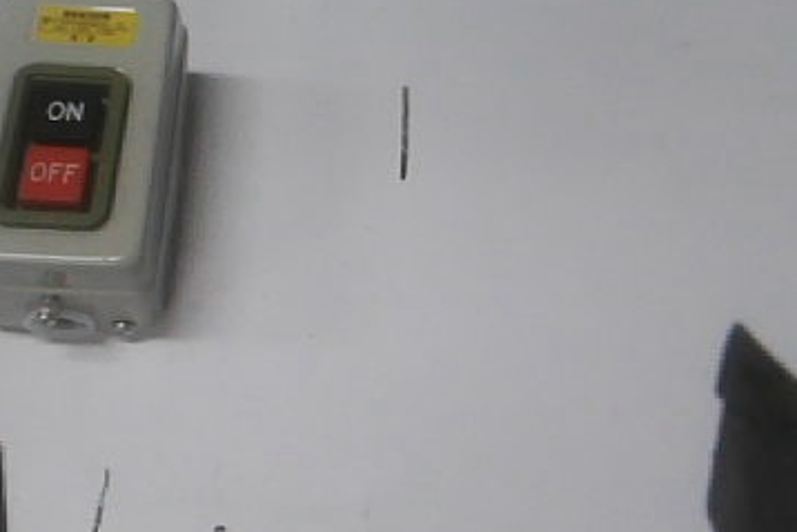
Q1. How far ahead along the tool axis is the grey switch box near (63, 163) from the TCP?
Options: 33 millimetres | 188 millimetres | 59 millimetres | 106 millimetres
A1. 188 millimetres

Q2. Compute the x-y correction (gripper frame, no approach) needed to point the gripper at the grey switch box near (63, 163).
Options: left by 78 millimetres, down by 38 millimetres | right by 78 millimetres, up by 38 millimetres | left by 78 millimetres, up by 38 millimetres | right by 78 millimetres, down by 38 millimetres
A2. left by 78 millimetres, down by 38 millimetres

